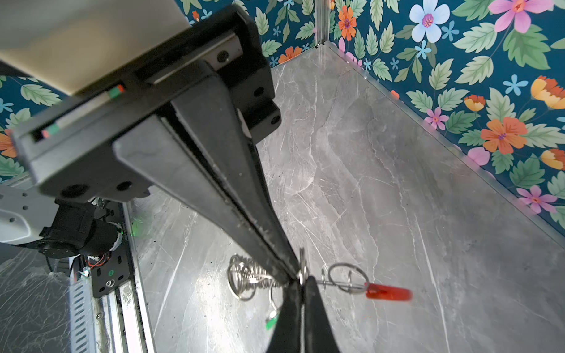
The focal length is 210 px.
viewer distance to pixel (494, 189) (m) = 0.406
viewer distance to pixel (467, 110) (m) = 0.418
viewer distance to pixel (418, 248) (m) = 0.385
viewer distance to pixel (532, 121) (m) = 0.327
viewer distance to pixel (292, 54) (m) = 0.751
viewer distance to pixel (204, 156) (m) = 0.084
